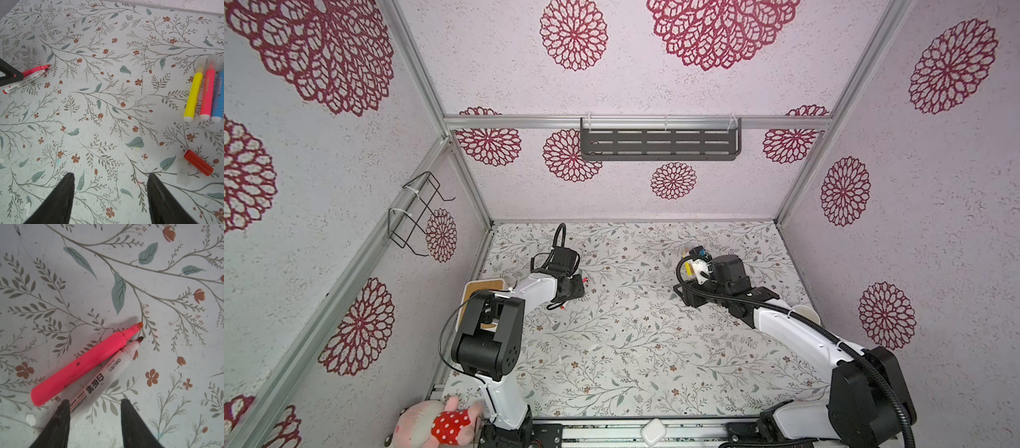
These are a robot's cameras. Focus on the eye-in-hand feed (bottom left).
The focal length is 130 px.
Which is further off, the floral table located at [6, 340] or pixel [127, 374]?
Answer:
pixel [127, 374]
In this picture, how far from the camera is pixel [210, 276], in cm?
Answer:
16.4 cm
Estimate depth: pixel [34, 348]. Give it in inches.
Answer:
4.3 in
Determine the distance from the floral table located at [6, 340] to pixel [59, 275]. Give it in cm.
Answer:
7.4 cm
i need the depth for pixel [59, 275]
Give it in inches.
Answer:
4.5 in
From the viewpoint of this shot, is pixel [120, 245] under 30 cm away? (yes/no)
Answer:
yes
